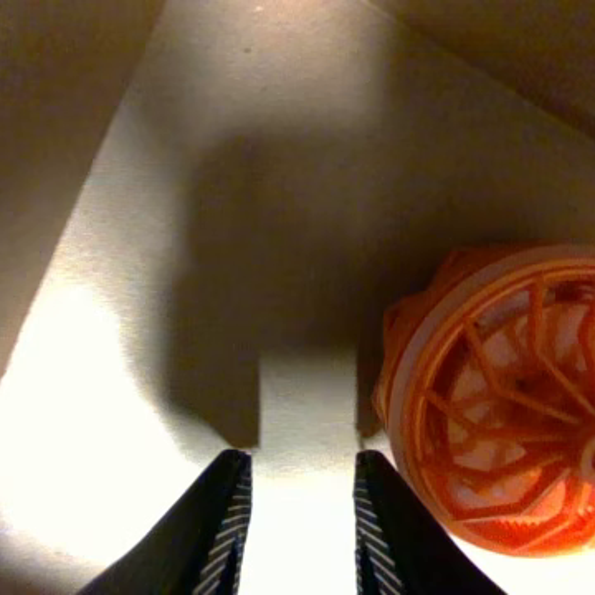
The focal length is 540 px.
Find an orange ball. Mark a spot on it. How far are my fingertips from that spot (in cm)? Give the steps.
Where the fingertips would meet: at (298, 492), depth ≈ 9.5 cm
Orange ball: at (544, 397), depth ≈ 8.3 cm
Ahead = object depth − fingertip depth = 8.3 − 9.5 = -1.2 cm
Right of the fingertips ≈ 3.8 cm
Down from the fingertips ≈ -1.9 cm
Distance = √(ahead² + right² + down²) = √((-1.2)² + 3.8² + (-1.9)²) = 4.4 cm
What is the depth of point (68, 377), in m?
0.100
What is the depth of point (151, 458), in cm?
10.5
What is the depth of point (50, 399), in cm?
10.1
